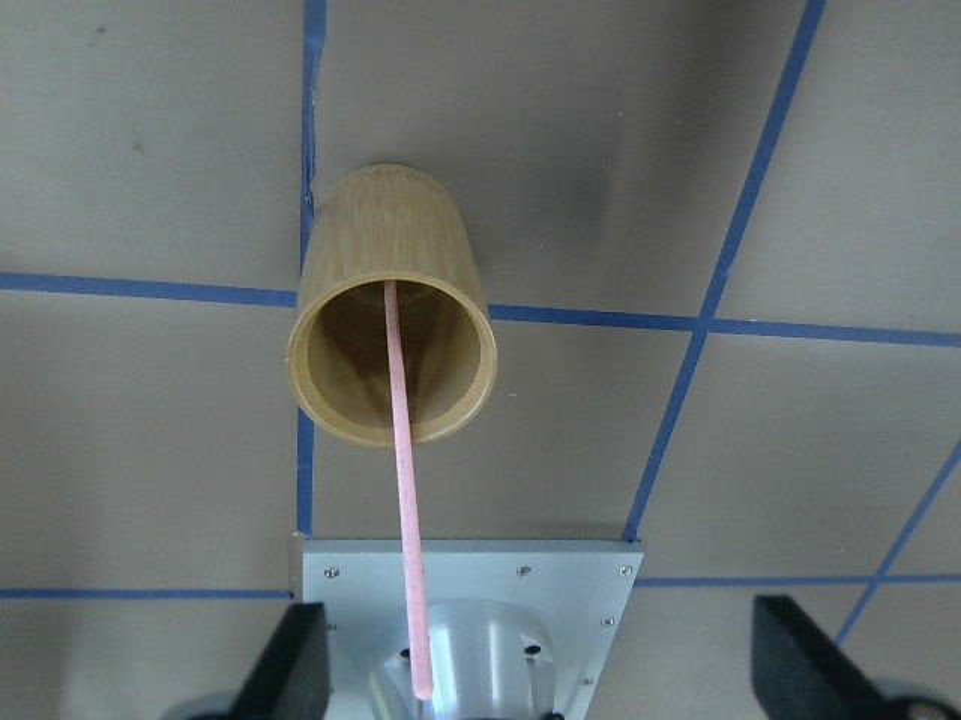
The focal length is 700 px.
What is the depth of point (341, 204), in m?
0.317
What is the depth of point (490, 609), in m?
0.532
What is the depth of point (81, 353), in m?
0.390
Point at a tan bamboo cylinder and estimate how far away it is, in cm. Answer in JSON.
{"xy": [388, 221], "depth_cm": 28.8}
